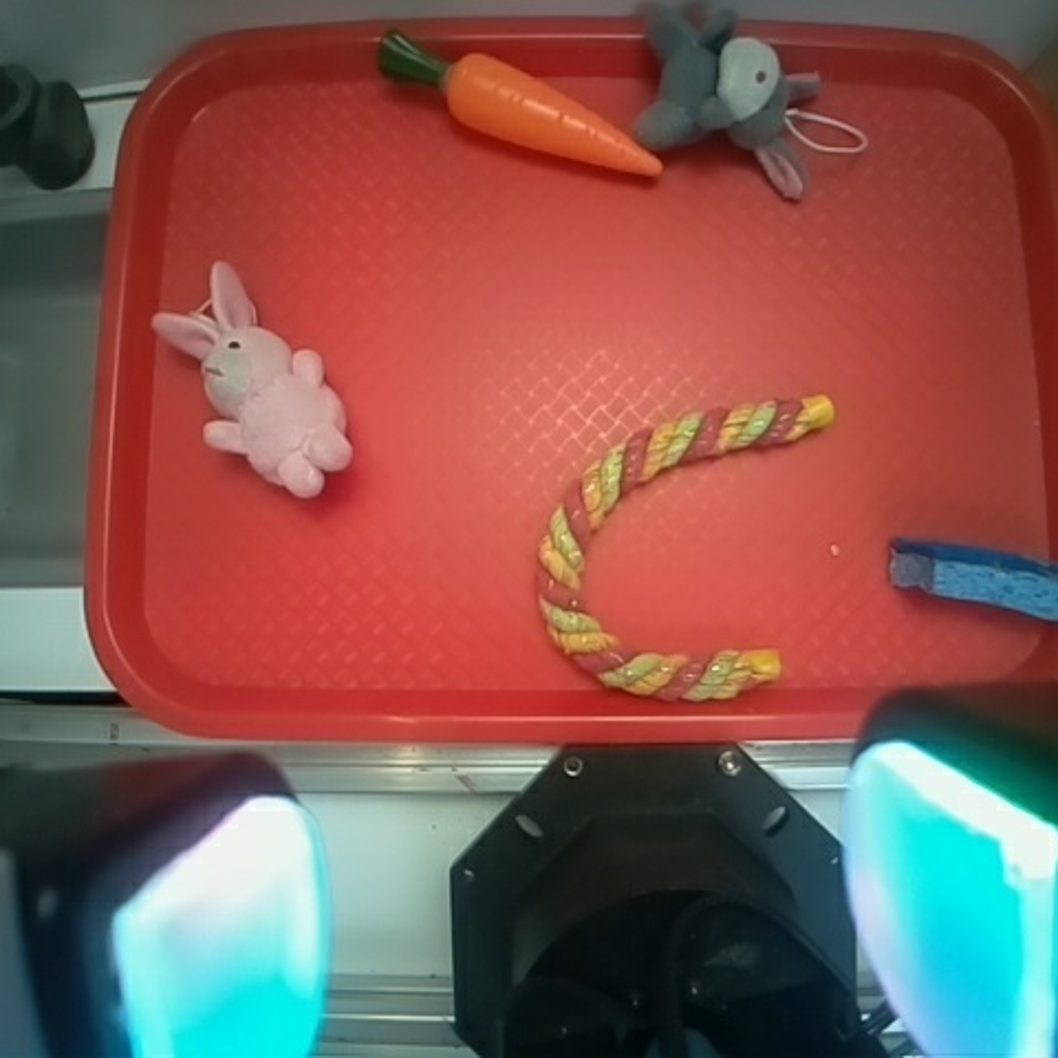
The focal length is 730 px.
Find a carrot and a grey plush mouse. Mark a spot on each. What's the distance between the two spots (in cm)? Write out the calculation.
Carrot: pixel (521, 111), depth ≈ 30.4 cm
Grey plush mouse: pixel (717, 87), depth ≈ 30.3 cm
Difference in the image plane ≈ 8.5 cm
Depth difference = 30.4 - 30.3 = 0.1 cm
Distance = √(difference in the image plane² + depth difference²) = √(8.5² + 0.1²) = 8.5 cm
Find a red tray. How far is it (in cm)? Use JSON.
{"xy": [580, 265], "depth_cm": 31.6}
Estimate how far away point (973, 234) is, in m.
0.321
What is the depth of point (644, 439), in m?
0.303
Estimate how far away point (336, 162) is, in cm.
31.9
